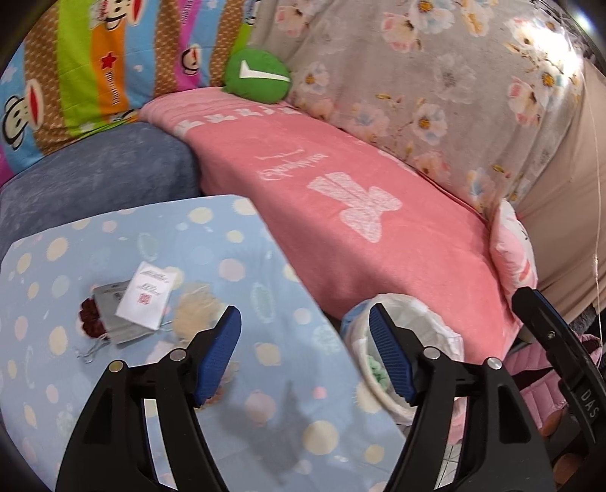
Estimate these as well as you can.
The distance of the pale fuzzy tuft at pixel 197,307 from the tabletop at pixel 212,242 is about 0.164 meters.
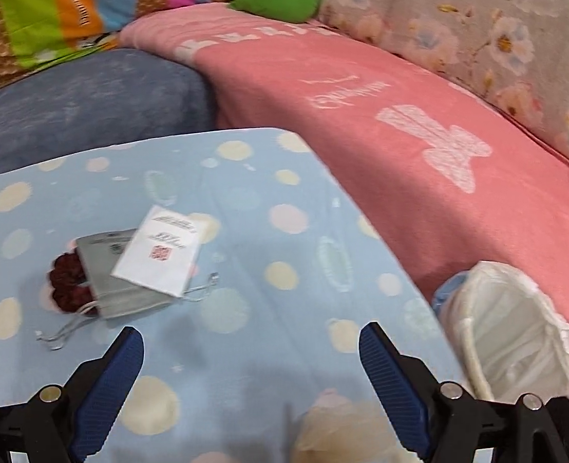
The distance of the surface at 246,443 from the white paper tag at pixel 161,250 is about 0.196 meters.
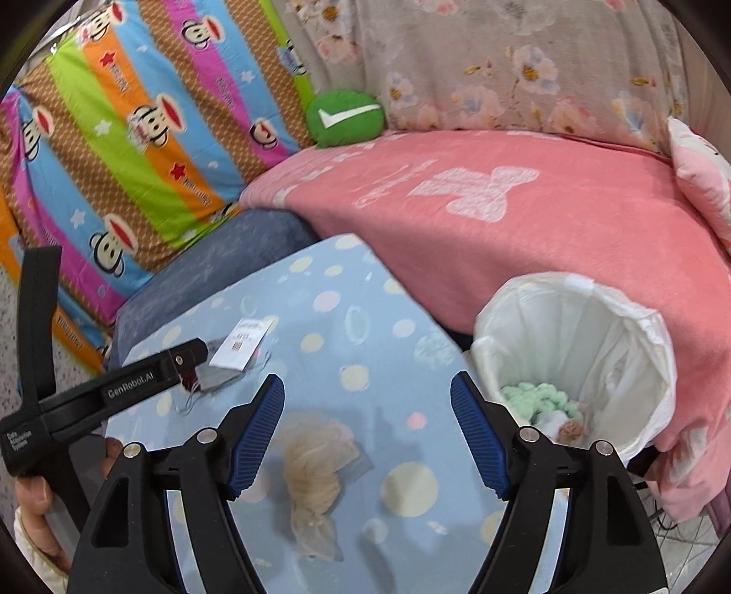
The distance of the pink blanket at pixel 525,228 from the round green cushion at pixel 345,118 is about 1.047 meters.
